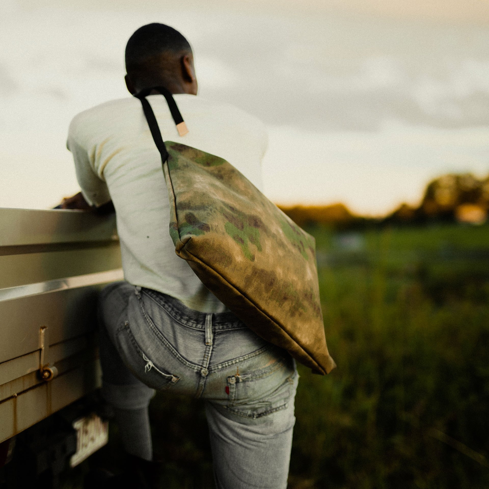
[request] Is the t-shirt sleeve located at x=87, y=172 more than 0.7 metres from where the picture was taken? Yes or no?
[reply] yes
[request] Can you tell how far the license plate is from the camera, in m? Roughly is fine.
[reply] 1.8
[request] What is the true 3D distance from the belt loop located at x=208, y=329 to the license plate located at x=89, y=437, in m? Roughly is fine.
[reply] 0.6
